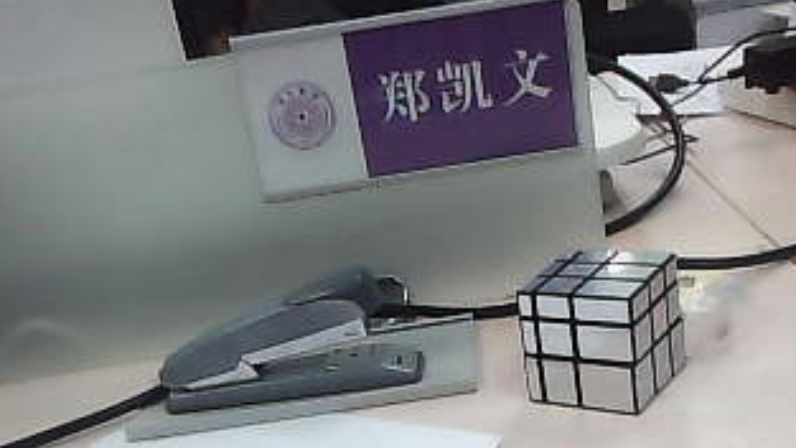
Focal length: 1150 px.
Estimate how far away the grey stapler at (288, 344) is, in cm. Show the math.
True size ≈ 5.2 cm
Opposite edges: (283, 300), (296, 398)
Size in the image = √((296 − 283)² + (398 − 300)²) = 99 px
Distance from the camera = focal length × true size ÷ size in the image = 1150 × 5.2 ÷ 99 = 60.4 cm
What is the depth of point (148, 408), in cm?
61.3
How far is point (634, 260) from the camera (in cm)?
54.5
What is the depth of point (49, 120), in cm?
63.4
